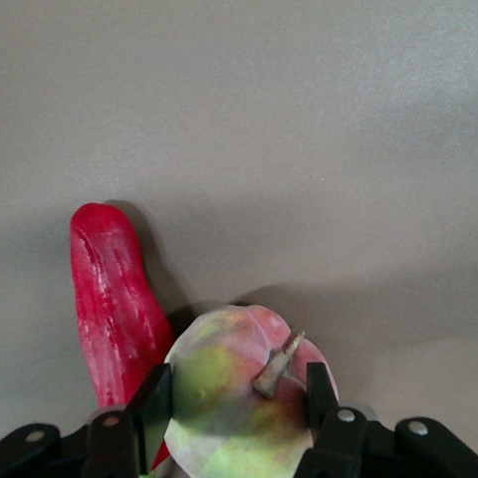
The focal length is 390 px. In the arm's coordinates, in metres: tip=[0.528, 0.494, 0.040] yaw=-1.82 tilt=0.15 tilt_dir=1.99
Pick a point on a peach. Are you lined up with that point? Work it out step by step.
Peach: pixel (227, 430)
Spot straight below the gripper: (238, 380)
Gap right in the image ~ 0.001 m
Gap up in the image ~ 0.002 m
Image right, in the arm's axes = (cos(yaw), sin(yaw)) = (cos(-1.82), sin(-1.82)) = (-0.247, -0.969)
Image up, in the arm's axes = (-sin(yaw), cos(yaw)) = (0.969, -0.247)
Move = gap right * image right + gap up * image up = 0.001 * (-0.247, -0.969) + 0.002 * (0.969, -0.247) = (0.002, -0.001) m
New position = tip + move = (0.528, 0.494) + (0.002, -0.001) = (0.530, 0.493) m
Distance to move = sqrt(0.002**2 + (-0.001)**2) = 0.002 m
Lined up (within 0.02 m)? 0.002 < 0.02, so yes
